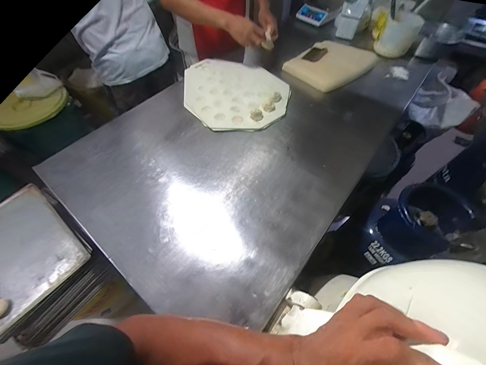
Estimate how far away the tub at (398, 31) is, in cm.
104.8
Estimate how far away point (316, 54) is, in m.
1.008
